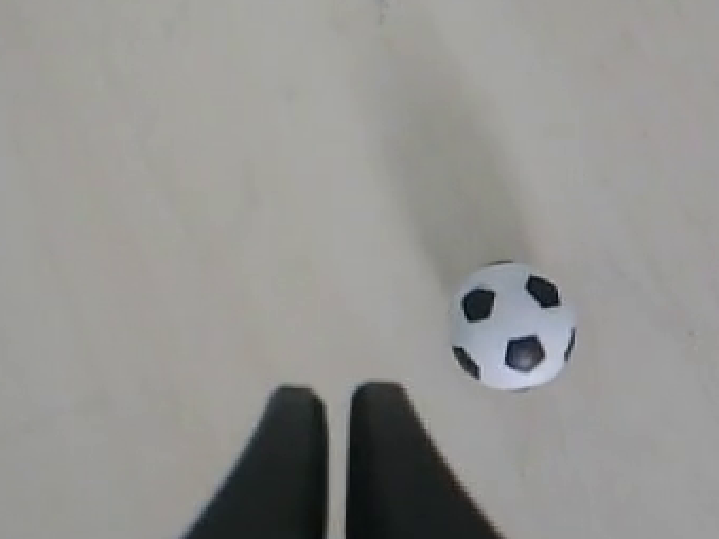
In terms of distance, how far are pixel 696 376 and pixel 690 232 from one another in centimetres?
4.1

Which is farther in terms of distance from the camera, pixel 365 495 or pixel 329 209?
pixel 329 209

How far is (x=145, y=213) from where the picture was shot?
338mm

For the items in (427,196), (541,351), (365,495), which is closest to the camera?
(365,495)

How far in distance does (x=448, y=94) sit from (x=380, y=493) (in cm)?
24.4

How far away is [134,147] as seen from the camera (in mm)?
341

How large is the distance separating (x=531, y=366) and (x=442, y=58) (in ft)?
0.339

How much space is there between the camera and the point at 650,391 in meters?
0.304

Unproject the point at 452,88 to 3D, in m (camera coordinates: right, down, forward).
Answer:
(0.029, -0.057, 0.323)

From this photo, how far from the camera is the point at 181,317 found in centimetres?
33.2

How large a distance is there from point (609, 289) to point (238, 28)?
0.144 m

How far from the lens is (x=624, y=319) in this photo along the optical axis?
0.308 m

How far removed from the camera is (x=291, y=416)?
109 mm

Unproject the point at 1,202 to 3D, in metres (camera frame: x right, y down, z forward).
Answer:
(-0.120, -0.022, 0.348)

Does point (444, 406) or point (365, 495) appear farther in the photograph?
point (444, 406)

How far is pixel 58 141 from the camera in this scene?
0.346 meters

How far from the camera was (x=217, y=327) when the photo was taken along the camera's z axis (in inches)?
12.98

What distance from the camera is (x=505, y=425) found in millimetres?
311

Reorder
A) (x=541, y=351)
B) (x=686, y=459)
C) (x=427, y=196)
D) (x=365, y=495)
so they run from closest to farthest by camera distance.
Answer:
(x=365, y=495), (x=541, y=351), (x=686, y=459), (x=427, y=196)

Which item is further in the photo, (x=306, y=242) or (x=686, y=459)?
(x=306, y=242)

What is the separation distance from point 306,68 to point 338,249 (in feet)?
0.196

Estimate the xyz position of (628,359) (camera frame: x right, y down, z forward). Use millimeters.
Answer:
(77, 26, 306)

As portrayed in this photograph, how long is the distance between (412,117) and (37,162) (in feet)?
0.417
